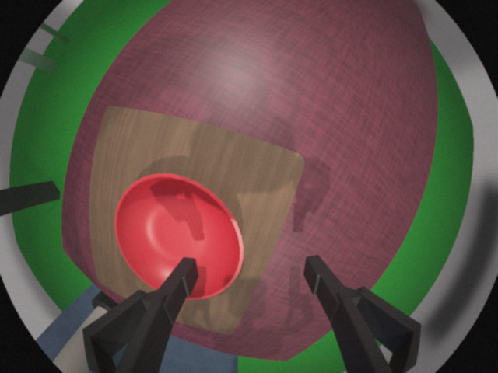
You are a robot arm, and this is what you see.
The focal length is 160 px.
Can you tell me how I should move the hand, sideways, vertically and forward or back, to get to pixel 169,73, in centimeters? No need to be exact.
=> 10 left, 20 up and 4 forward
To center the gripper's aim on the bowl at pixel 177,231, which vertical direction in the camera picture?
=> up
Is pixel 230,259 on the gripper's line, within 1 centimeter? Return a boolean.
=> false
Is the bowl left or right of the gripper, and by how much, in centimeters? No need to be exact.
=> 8 left
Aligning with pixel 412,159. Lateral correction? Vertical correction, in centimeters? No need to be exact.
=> 28 right and 11 up
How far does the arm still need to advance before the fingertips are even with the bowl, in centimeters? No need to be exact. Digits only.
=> 4
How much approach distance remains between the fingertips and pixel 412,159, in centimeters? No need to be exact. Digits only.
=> 6
